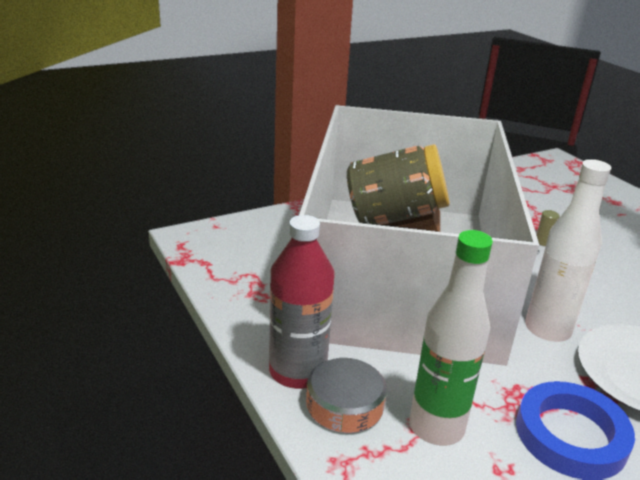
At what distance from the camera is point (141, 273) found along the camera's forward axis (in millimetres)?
2554

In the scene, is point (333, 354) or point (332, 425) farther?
point (333, 354)

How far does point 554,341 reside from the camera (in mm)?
820

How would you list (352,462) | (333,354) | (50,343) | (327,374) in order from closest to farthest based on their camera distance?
(352,462) → (327,374) → (333,354) → (50,343)

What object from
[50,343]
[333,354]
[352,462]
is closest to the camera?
[352,462]

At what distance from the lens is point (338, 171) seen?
3.568 ft

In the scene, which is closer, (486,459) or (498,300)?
(486,459)

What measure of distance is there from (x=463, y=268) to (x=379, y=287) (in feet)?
0.592

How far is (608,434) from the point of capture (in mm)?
683

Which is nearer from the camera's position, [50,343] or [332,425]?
[332,425]

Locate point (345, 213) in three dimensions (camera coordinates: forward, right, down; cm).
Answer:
(107.6, 4.2, -4.4)

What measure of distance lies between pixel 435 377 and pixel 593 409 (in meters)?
0.206

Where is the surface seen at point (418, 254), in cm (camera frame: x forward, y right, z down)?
(71.4, 10.9, 1.6)

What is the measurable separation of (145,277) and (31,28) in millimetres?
2890

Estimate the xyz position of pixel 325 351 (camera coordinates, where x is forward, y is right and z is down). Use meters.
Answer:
(0.719, 0.006, 0.124)

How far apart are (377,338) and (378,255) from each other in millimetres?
118

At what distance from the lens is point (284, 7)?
79.64 inches

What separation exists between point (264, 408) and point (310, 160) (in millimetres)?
1627

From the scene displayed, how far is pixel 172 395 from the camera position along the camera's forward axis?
2000 millimetres

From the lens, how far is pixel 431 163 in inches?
29.70

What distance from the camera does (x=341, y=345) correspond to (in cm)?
79.3

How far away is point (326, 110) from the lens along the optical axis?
219.0cm

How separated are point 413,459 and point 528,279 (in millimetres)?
231
